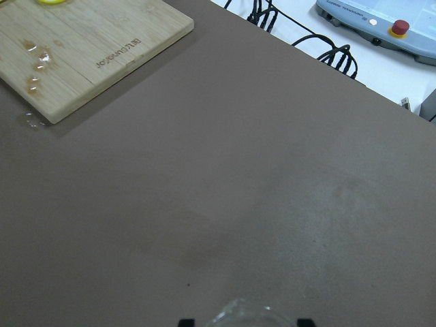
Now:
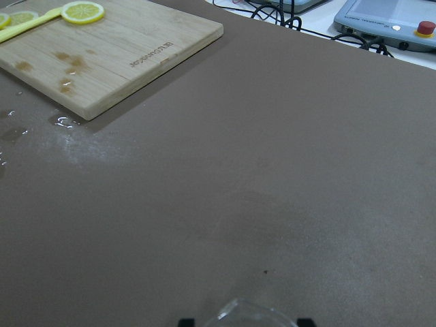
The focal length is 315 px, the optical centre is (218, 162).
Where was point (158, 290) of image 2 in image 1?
[104, 294]
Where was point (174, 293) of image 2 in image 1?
[115, 297]
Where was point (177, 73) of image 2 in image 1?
[142, 75]
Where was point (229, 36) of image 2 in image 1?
[200, 31]
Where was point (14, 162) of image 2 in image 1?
out of view
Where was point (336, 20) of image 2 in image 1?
[318, 4]
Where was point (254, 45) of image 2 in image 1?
[221, 47]
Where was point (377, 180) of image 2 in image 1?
[295, 209]
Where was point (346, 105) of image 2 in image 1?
[290, 128]
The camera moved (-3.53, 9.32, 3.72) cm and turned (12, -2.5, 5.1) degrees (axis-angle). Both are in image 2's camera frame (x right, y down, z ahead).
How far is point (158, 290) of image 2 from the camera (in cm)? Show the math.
Same point in image 1: (104, 294)
Lens distortion: small
Corrected for the turn = (104, 294) rotated by (-12, 2.5, -5.1) degrees = (123, 388)
Shift in y = 388 − 290 = 98 px
Pixels from centre = 388 − 162 = 226 px
Depth = (focal length × move down − pixels from centre × move ahead) / shift = (315 × 9.32 − 226 × 3.72) / 98 = (2935.8 − 840.72) / 98 = 2095.08 / 98 = 21.4 cm
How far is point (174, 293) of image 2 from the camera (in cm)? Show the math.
Same point in image 1: (115, 297)
Lens distortion: small
Corrected for the turn = (115, 297) rotated by (-12, 2.5, -5.1) degrees = (135, 391)
Shift in y = 391 − 293 = 98 px
Pixels from centre = 391 − 162 = 229 px
Depth = (focal length × move down − pixels from centre × move ahead) / shift = (315 × 9.32 − 229 × 3.72) / 98 = (2935.8 − 851.88) / 98 = 2083.92 / 98 = 21.3 cm
